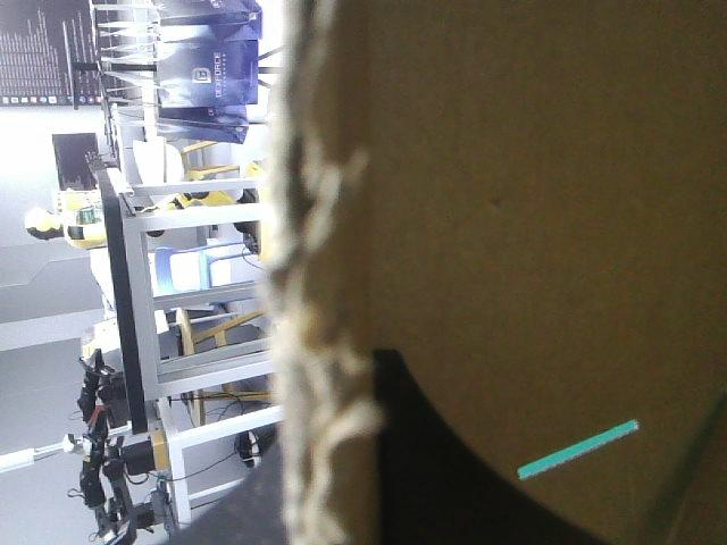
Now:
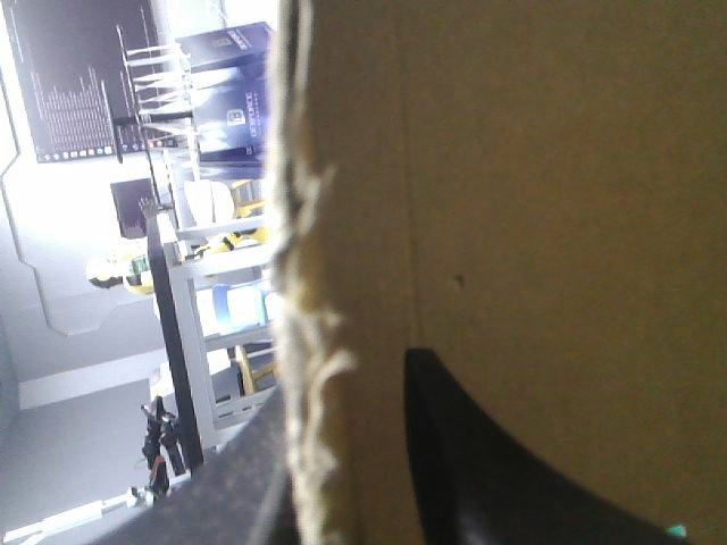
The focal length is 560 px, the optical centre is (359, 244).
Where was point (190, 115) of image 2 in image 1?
[153, 68]
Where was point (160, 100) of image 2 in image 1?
[124, 49]
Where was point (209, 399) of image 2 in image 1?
[154, 354]
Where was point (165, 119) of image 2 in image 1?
[126, 70]
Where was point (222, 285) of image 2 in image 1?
[165, 248]
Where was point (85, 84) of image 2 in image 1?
[33, 28]
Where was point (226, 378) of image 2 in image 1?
[166, 340]
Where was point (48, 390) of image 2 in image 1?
out of view
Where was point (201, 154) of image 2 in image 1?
[161, 110]
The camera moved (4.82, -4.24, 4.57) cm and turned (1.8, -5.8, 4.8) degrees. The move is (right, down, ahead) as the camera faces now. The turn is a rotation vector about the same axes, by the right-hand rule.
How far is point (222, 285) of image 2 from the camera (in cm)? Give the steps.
Same point in image 1: (165, 248)
Lens distortion: small
With the camera's turn undone = (165, 248) rotated by (-1.8, 5.8, -4.8) degrees = (228, 279)
Shift in x = 228 - 222 = 6 px, too small to triangulate
Depth by eye: about 379.4 cm
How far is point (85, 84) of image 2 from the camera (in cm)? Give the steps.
Same point in image 1: (33, 28)
Lens distortion: small
With the camera's turn undone = (33, 28) rotated by (-1.8, 5.8, -4.8) degrees = (93, 82)
Shift in x = 93 - 85 = 8 px, too small to triangulate
Depth by eye: about 416.2 cm
